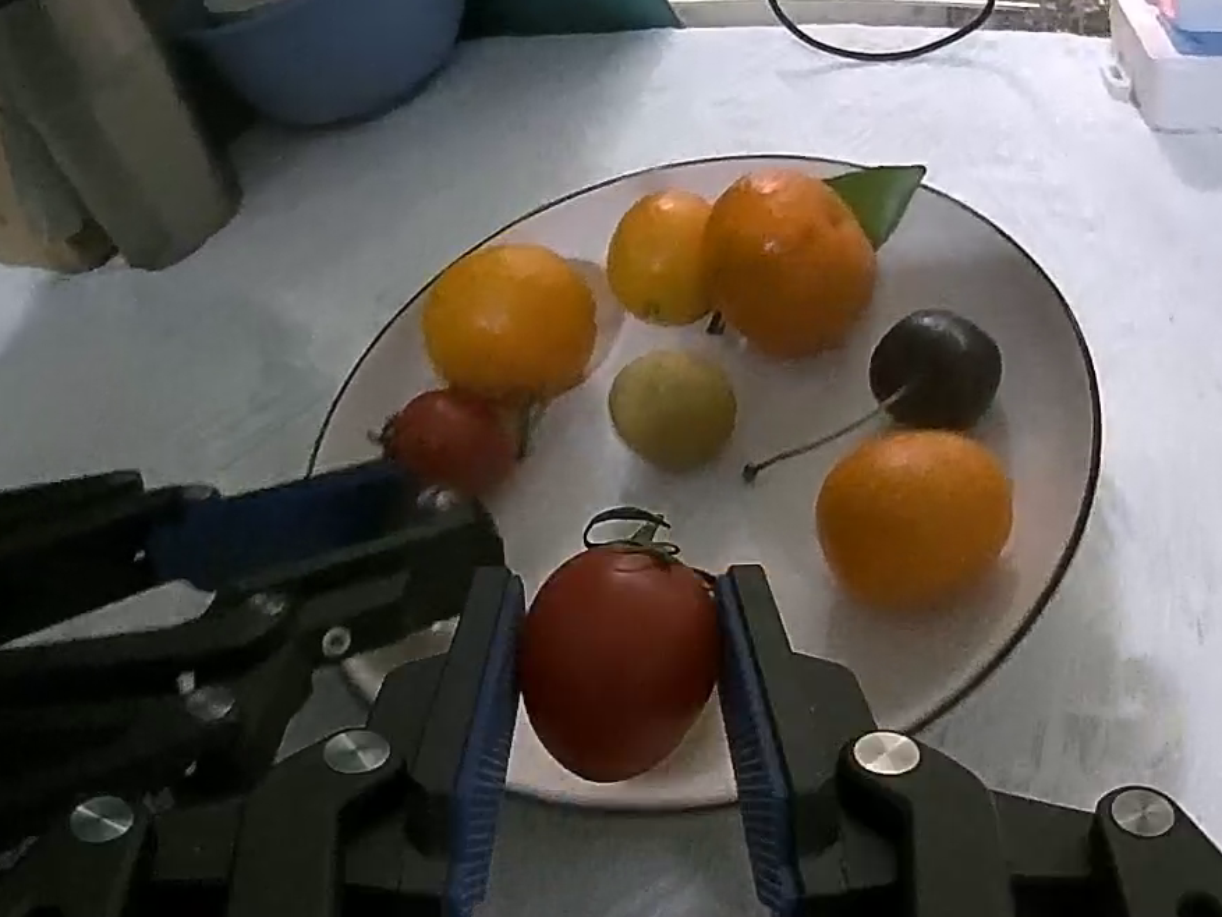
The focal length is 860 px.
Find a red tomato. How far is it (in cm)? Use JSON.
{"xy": [619, 659], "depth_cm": 10.6}
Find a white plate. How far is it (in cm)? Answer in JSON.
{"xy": [1061, 346], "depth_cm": 16.2}
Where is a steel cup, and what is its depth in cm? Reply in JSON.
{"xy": [113, 96], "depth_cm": 29.8}
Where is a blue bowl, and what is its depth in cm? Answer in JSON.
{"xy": [336, 10], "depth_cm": 33.3}
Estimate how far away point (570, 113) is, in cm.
34.6
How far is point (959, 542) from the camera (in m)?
0.14
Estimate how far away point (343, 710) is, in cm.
18.1
